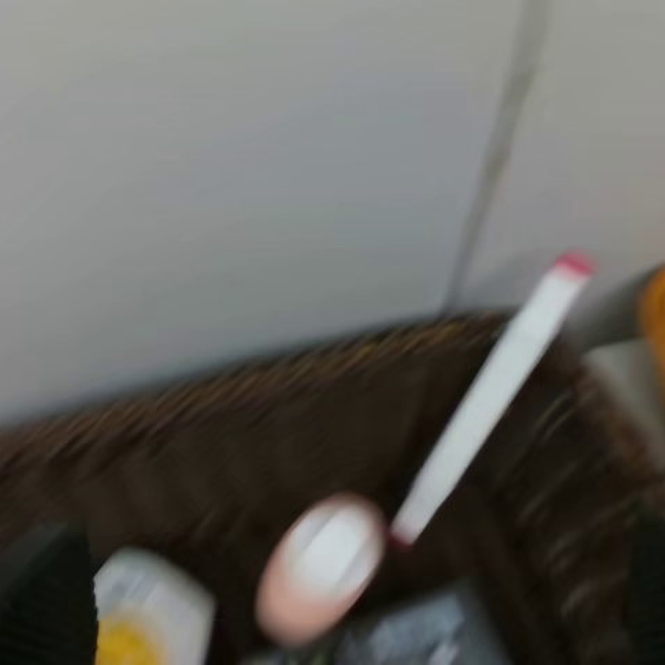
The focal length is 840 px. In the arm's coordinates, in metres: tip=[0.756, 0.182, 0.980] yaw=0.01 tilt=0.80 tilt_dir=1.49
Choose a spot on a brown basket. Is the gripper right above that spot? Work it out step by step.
Brown basket: at (197, 471)
Spot straight below the gripper: (295, 632)
Gap right in the picture ~ -0.042 m
Gap up in the picture ~ 0.066 m
Picture right, in the arm's axes = (cos(yaw), sin(yaw)) = (cos(0.01), sin(0.01)) = (1.000, 0.010)
Picture up, in the arm's axes = (-sin(yaw), cos(yaw)) = (-0.010, 1.000)
Move = gap right * picture right + gap up * picture up = -0.042 * (1.000, 0.010) + 0.066 * (-0.010, 1.000) = (-0.043, 0.066) m
Target = tip + move = (0.756, 0.182) + (-0.043, 0.066) = (0.713, 0.248) m
Distance to move = sqrt((-0.043)**2 + 0.066**2) = 0.079 m
Lined up (within 0.02 m)? 0.079 >= 0.02, so no
